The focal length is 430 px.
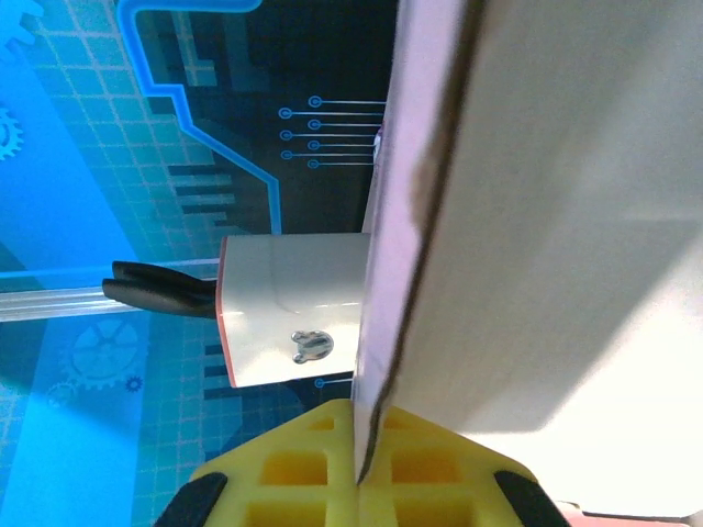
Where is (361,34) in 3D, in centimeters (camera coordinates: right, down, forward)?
(1.0, -27.0, 49.5)

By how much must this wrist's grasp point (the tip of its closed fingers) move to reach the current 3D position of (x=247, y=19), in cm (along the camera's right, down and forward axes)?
(-11.6, -30.5, 37.0)

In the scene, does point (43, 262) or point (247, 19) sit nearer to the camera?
point (247, 19)

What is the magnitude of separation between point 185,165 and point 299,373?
360 mm

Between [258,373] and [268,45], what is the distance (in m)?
0.368

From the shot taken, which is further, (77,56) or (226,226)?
(226,226)

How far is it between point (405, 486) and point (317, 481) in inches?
0.75

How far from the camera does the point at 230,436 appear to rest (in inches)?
29.28

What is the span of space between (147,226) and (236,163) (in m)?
0.210

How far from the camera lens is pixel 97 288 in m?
0.826

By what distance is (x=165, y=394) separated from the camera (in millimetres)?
769

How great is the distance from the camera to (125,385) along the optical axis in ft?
2.526

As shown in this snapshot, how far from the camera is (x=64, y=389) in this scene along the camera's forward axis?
755 mm

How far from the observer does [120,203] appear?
663 millimetres

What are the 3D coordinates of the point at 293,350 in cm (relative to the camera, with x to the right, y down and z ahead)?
(-5.9, 8.2, 42.7)

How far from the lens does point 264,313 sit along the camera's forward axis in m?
0.395

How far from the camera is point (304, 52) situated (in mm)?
503

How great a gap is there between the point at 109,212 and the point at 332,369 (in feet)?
1.533

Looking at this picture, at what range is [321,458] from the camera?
0.236ft

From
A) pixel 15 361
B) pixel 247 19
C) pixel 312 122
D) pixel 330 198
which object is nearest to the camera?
pixel 247 19

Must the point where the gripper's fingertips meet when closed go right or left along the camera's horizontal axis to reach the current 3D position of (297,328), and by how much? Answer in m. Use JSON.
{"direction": "left", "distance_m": 0.055}

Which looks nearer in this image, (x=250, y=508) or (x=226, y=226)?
(x=250, y=508)

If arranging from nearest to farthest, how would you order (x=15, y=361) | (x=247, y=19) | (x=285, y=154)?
1. (x=247, y=19)
2. (x=285, y=154)
3. (x=15, y=361)

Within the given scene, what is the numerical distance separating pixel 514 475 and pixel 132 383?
847 mm

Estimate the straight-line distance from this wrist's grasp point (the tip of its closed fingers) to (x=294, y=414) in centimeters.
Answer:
72.9

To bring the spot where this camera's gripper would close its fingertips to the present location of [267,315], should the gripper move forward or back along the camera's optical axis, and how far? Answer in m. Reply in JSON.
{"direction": "forward", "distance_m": 0.303}

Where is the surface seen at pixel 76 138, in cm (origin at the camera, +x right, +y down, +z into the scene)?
(-36.1, -16.9, 55.6)
